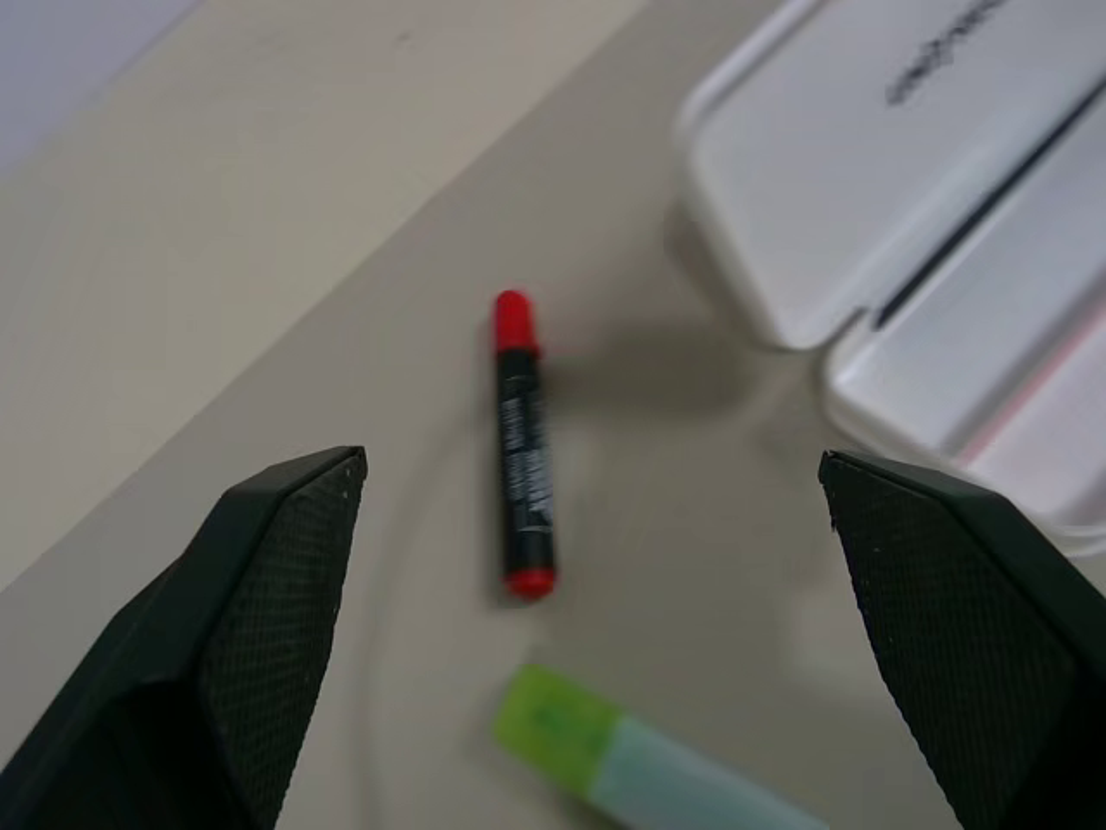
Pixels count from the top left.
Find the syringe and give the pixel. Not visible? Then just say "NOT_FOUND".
NOT_FOUND
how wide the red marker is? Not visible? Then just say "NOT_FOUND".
Somewhere near 1.8 cm.
